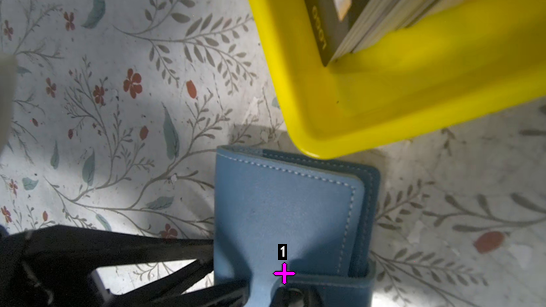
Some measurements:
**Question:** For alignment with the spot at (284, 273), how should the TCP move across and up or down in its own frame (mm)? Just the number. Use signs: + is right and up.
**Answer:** [-7, 6]

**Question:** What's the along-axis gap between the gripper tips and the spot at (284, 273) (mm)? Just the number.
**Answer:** 8

